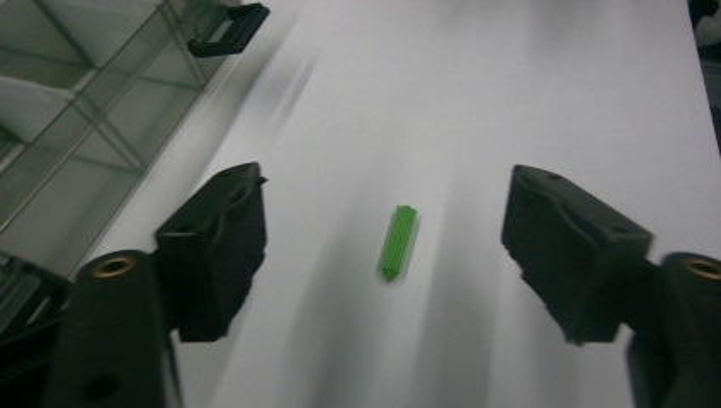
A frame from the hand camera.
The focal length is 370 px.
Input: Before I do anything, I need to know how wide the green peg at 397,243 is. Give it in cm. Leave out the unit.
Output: 1.0
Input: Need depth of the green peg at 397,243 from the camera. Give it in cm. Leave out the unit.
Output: 12.3
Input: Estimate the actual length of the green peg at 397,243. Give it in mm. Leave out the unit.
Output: 27
